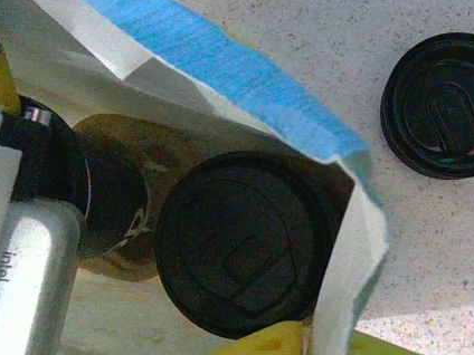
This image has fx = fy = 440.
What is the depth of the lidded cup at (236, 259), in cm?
20.3
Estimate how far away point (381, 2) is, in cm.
31.6
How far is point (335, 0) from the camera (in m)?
0.321
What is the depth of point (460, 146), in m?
0.282
